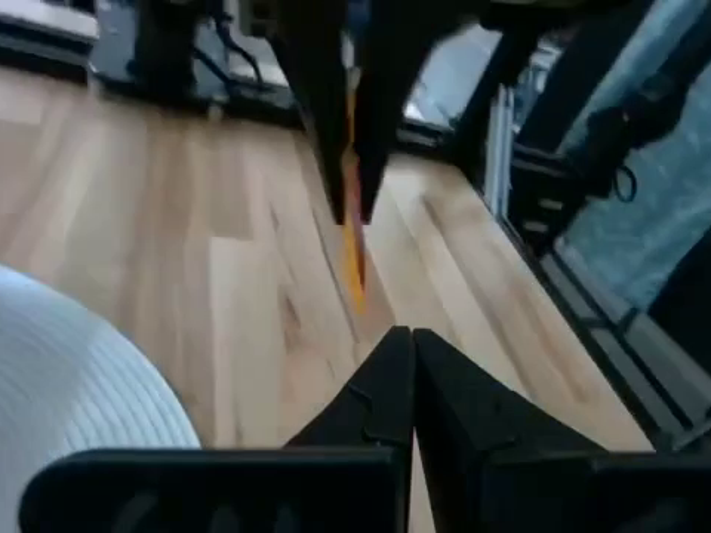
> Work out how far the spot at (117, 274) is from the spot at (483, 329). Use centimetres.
I'd say 26.9 centimetres.
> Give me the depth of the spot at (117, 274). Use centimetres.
Maybe 30.4 centimetres.
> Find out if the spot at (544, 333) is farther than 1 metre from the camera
no
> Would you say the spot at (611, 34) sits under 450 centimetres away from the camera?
yes
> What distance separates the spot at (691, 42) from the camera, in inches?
21.4 inches from the camera.
